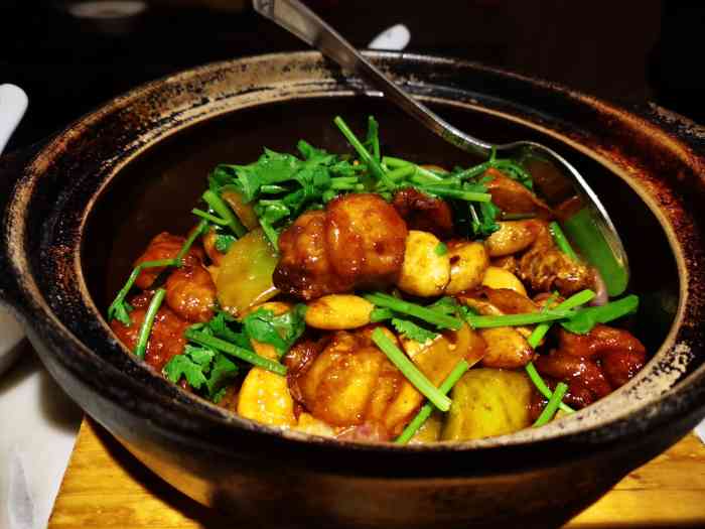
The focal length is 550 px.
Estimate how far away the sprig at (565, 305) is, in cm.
21.1
